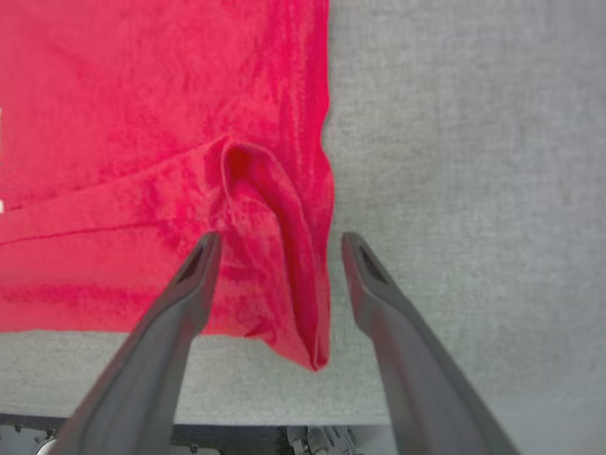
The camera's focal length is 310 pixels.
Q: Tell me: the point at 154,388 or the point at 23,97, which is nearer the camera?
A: point at 154,388
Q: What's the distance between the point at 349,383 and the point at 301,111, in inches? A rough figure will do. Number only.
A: 4
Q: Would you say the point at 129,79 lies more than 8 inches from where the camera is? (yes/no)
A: No
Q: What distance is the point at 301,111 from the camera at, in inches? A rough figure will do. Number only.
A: 4
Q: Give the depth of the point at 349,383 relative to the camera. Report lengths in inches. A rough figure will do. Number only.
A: 5
